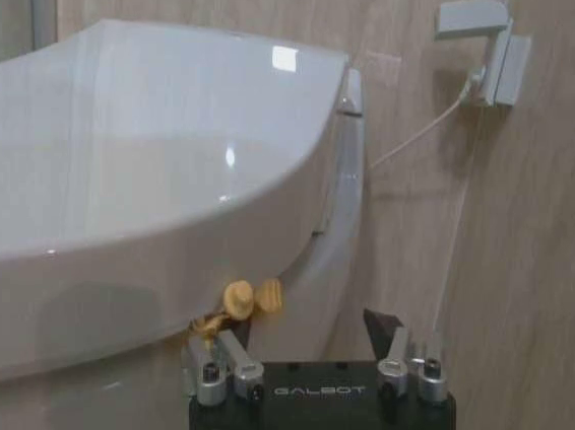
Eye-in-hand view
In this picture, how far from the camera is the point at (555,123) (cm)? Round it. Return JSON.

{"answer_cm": 48}

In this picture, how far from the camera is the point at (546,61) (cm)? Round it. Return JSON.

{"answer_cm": 52}

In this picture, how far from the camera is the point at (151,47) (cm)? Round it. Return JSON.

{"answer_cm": 43}

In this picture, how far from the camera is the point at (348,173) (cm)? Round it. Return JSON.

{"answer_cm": 56}

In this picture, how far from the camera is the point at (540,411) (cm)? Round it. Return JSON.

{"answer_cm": 41}

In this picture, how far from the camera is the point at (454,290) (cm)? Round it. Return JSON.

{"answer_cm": 74}

